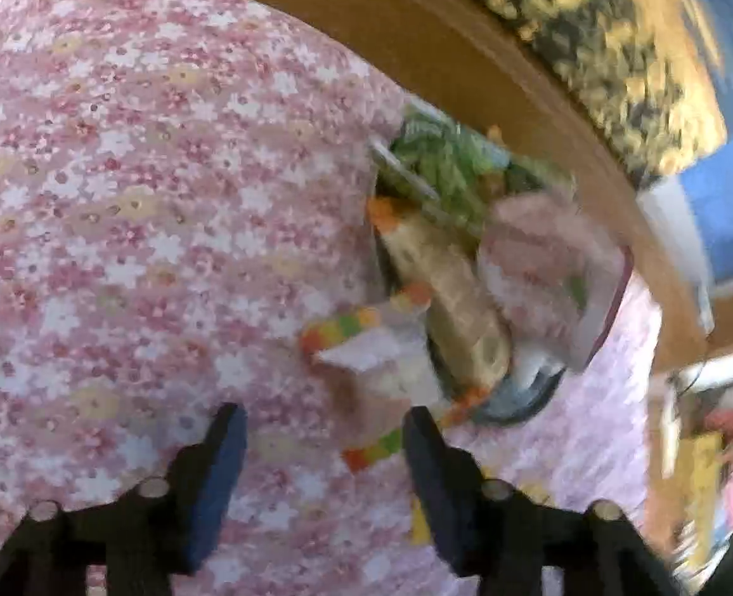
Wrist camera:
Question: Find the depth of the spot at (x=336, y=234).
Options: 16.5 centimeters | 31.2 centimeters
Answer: 16.5 centimeters

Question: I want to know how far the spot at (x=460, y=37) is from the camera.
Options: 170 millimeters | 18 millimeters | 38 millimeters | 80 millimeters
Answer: 170 millimeters

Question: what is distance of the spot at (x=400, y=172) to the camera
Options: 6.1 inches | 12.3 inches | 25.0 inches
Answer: 6.1 inches

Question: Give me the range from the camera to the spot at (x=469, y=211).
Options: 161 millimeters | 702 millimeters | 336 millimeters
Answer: 161 millimeters

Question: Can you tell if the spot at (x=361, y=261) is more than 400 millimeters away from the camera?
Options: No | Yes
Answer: No

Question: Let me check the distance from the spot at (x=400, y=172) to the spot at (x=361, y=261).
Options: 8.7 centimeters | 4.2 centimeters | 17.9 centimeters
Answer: 4.2 centimeters

